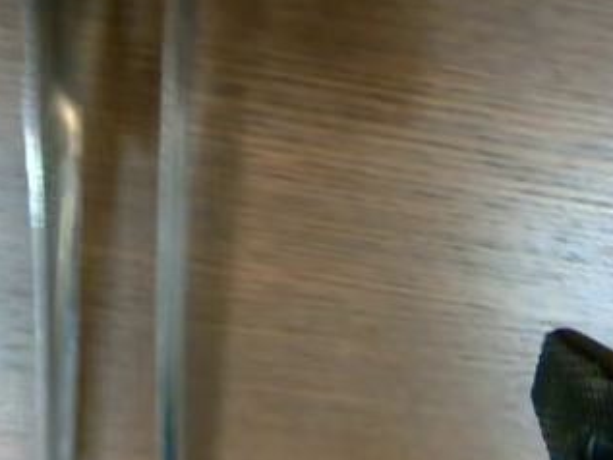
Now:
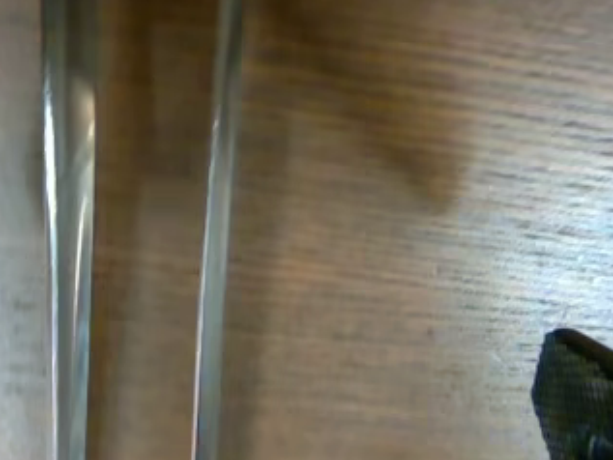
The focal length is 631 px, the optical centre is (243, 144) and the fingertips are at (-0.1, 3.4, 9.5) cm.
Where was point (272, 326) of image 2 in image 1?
[234, 318]
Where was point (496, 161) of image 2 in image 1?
[420, 182]
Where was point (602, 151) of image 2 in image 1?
[512, 176]
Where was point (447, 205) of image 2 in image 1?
[380, 219]
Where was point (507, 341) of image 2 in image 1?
[442, 339]
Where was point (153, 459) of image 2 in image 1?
[132, 431]
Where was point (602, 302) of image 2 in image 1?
[525, 307]
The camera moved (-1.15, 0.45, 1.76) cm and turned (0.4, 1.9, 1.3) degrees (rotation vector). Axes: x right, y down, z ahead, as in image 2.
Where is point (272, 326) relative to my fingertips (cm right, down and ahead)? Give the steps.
Match in image 1: (234, 318)
Lens distortion: small
With the camera's turn undone = (234, 318) rotated by (-0.4, -1.9, -1.3) degrees = (217, 323)
Shift in x = 217 - 272 = -55 px
Pixels from centre = 217 - 243 = -26 px
Depth = (focal length * move right - pixels from centre * move ahead) / shift = (631 * (-1.15) - (-26) * 1.76) / (-55) = (-725.65 - (-45.76)) / (-55) = -679.89 / (-55) = 12.4 cm
Right of the camera = (x - centre x) * depth / focal length = (272 - 243) * 12.4 / 631 = 0.6 cm
Down from the camera = (y - centre y) * depth / focal length = (326 - 144) * 12.4 / 631 = 3.6 cm
From the fingertips = (right, down, depth) - fingertips = (0.6, 3.6, 12.4) - (-0.1, 3.4, 9.5) = (0.7, 0.2, 2.9) cm
Between the fingers? no
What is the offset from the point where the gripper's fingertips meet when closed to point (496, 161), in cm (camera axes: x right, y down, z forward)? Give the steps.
Match in image 1: (420, 182)
Lens distortion: small
With the camera's turn undone = (420, 182) rotated by (-0.4, -1.9, -1.3) degrees = (399, 182)
Shift in x = 399 - 496 = -97 px
Pixels from centre = 399 - 243 = 156 px
Depth = (focal length * move right - pixels from centre * move ahead) / shift = (631 * (-1.15) - 156 * 1.76) / (-97) = (-725.65 - 274.56) / (-97) = -1000.21 / (-97) = 10.3 cm
Right of the camera = (x - centre x) * depth / focal length = (496 - 243) * 10.3 / 631 = 4.1 cm
Down from the camera = (y - centre y) * depth / focal length = (161 - 144) * 10.3 / 631 = 0.3 cm
From the fingertips = (right, down, depth) - fingertips = (4.1, 0.3, 10.3) - (-0.1, 3.4, 9.5) = (4.2, -3.1, 0.8) cm
Between the fingers? no
